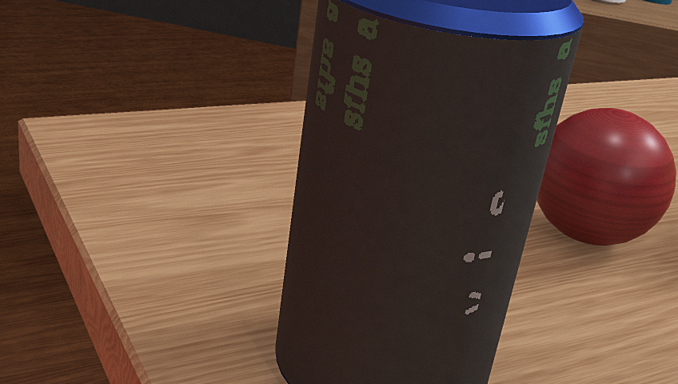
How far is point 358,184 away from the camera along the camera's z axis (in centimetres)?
20.8

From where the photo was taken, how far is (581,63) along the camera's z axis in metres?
1.301

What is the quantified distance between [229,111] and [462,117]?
25.9cm

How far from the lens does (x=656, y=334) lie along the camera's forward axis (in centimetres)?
30.7

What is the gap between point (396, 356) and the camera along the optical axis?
22.5 centimetres

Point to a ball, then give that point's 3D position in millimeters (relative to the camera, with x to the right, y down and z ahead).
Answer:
[607,177], at (102, -6, 327)

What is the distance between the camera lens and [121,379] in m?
0.271

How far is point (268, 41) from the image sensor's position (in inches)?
134.12

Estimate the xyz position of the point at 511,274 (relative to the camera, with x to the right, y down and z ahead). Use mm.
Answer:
(46, 22, 230)

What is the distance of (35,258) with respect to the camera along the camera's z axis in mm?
1840

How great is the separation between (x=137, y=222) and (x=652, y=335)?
194 millimetres

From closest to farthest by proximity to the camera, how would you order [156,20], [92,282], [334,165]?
[334,165] < [92,282] < [156,20]

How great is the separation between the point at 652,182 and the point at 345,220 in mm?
166

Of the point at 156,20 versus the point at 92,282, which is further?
the point at 156,20

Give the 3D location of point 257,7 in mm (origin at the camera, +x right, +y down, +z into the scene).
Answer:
(-318, -722, 3359)

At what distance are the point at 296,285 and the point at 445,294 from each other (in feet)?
0.143

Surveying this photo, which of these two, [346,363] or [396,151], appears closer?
[396,151]

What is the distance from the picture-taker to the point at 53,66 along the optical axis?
2865 millimetres
